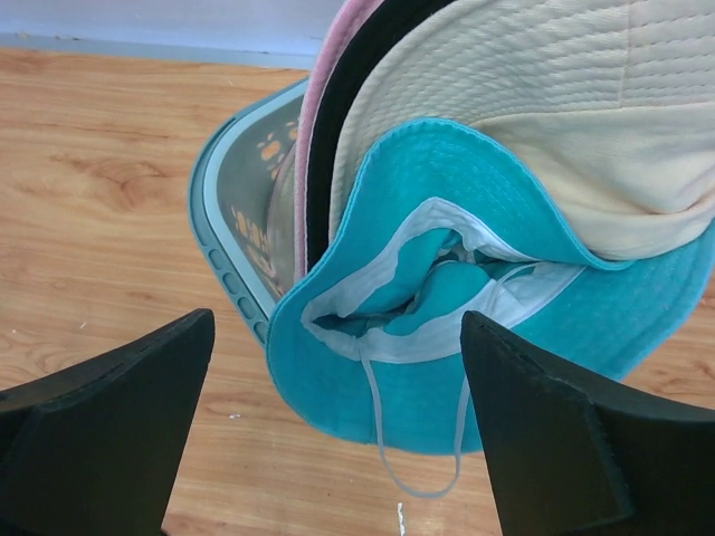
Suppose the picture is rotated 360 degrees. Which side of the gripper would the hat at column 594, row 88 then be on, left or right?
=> right
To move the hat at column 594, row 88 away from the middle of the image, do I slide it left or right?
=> right
